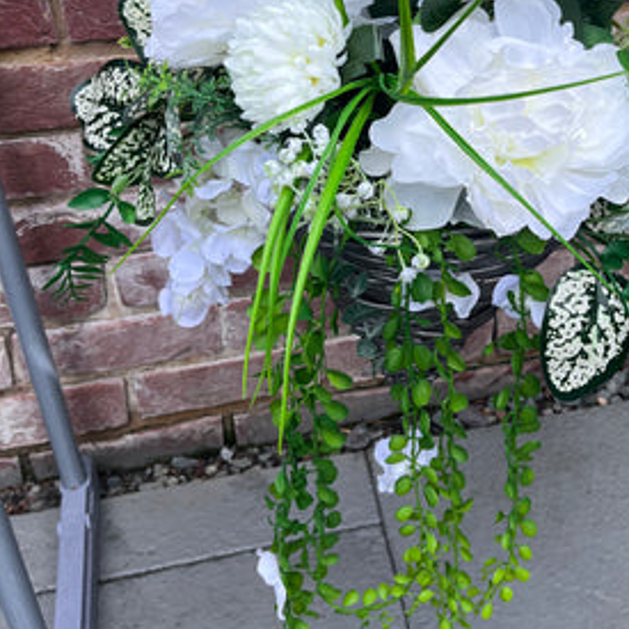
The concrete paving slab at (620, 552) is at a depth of one hundred thirty-six centimetres.
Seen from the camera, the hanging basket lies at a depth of ninety-seven centimetres.
